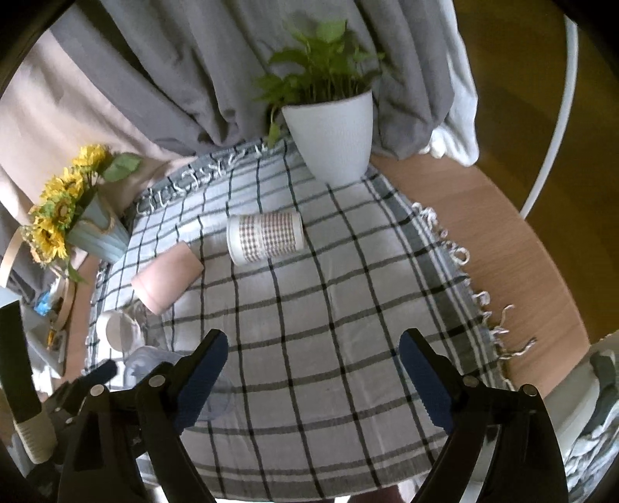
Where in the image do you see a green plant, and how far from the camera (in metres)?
[327, 63], 0.207 metres

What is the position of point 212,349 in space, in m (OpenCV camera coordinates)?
(-0.043, 0.036, 0.092)

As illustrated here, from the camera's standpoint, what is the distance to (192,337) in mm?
294

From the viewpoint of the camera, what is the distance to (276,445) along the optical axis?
0.662ft

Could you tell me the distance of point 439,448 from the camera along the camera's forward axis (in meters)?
0.16

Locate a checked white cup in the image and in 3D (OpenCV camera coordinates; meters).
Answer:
(265, 238), at (-0.059, -0.034, 0.291)

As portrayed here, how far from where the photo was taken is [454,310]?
0.24 metres

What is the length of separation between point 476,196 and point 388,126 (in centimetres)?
20.6

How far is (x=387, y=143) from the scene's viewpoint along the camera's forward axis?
0.40 meters

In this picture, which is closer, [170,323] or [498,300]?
[498,300]

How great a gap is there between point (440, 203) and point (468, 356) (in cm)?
23.8

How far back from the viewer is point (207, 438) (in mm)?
214

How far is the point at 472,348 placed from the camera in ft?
0.69

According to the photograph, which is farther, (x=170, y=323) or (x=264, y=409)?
(x=170, y=323)

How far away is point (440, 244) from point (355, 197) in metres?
0.15

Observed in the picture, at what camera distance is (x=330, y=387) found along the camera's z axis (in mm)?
228

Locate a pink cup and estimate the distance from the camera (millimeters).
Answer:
(166, 277), 294 millimeters

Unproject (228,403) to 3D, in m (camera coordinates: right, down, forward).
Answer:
(-0.100, 0.163, 0.237)

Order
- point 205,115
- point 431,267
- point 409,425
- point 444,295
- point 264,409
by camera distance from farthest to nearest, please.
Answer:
1. point 205,115
2. point 431,267
3. point 444,295
4. point 264,409
5. point 409,425

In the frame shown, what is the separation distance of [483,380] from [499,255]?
177 mm
